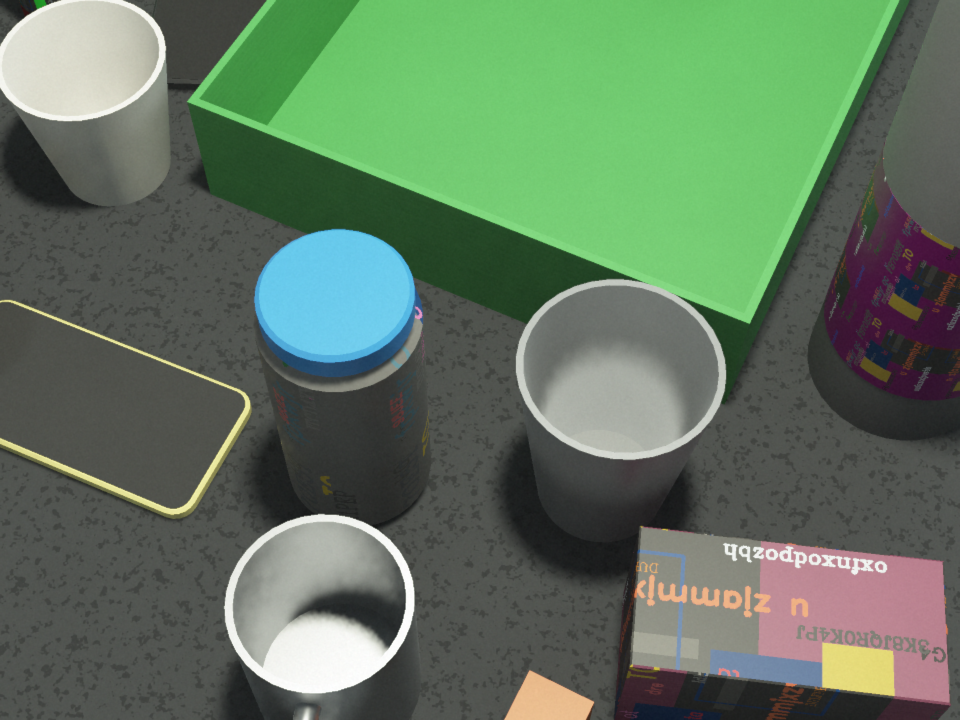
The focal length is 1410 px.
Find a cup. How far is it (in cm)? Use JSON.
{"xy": [615, 399], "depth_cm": 67.1}
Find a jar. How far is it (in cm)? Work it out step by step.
Pixel: (346, 373)
Endpoints: (266, 382), (425, 373)
Apparent size = sqrt((425 - 266)^2 + (382 - 373)^2) = 159 px
Real size: about 6.6 cm
Distance from the camera = focal length * real size / apparent size = 1410 * 6.6 / 159 = 58.5 cm
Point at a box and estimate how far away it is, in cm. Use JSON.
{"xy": [779, 632], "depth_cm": 56.3}
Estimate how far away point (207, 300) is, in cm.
73.5
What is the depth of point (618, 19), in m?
0.84
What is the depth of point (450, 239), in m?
0.70
